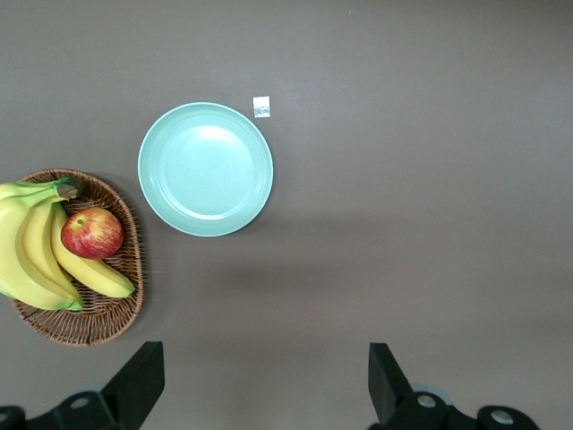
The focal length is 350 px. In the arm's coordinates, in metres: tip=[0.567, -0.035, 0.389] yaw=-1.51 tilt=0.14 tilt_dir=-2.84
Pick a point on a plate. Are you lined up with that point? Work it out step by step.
Plate: pixel (206, 160)
Going straight down, the gripper lands at: (274, 204)
Error right in the picture ≈ -0.102 m
Error up in the picture ≈ 0.070 m
Picture right, in the arm's axes = (cos(yaw), sin(yaw)) = (cos(-1.51), sin(-1.51)) = (0.061, -0.998)
Picture up, in the arm's axes = (-sin(yaw), cos(yaw)) = (0.998, 0.061)
Move = error right × picture right + error up × picture up = -0.102 × (0.061, -0.998) + 0.070 × (0.998, 0.061) = (0.064, 0.106) m
Goal = tip + move = (0.567, -0.035) + (0.064, 0.106) = (0.631, 0.071) m
Length of the move = √(0.064² + 0.106²) = 0.124 m
Lined up (within 0.02 m)? 0.124 ≥ 0.02, so no
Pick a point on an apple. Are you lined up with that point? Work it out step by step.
Apple: pixel (92, 233)
Going straight down, the gripper lands at: (274, 204)
Error right in the picture ≈ -0.250 m
Error up in the picture ≈ -0.021 m
Picture right, in the arm's axes = (cos(yaw), sin(yaw)) = (cos(-1.51), sin(-1.51)) = (0.061, -0.998)
Picture up, in the arm's axes = (-sin(yaw), cos(yaw)) = (0.998, 0.061)
Move = error right × picture right + error up × picture up = -0.250 × (0.061, -0.998) + (-0.021) × (0.998, 0.061) = (-0.036, 0.248) m
Goal = tip + move = (0.567, -0.035) + (-0.036, 0.248) = (0.531, 0.213) m
Length of the move = √((-0.036)² + 0.248²) = 0.251 m
Lined up (within 0.02 m)? 0.251 ≥ 0.02, so no
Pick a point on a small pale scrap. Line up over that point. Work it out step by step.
Small pale scrap: pixel (261, 103)
Going straight down, the gripper lands at: (274, 204)
Error right in the picture ≈ -0.014 m
Error up in the picture ≈ 0.153 m
Picture right, in the arm's axes = (cos(yaw), sin(yaw)) = (cos(-1.51), sin(-1.51)) = (0.061, -0.998)
Picture up, in the arm's axes = (-sin(yaw), cos(yaw)) = (0.998, 0.061)
Move = error right × picture right + error up × picture up = -0.014 × (0.061, -0.998) + 0.153 × (0.998, 0.061) = (0.152, 0.023) m
Goal = tip + move = (0.567, -0.035) + (0.152, 0.023) = (0.719, -0.012) m
Length of the move = √(0.152² + 0.023²) = 0.154 m
Lined up to begin with (within 0.02 m)? 0.154 ≥ 0.02, so no
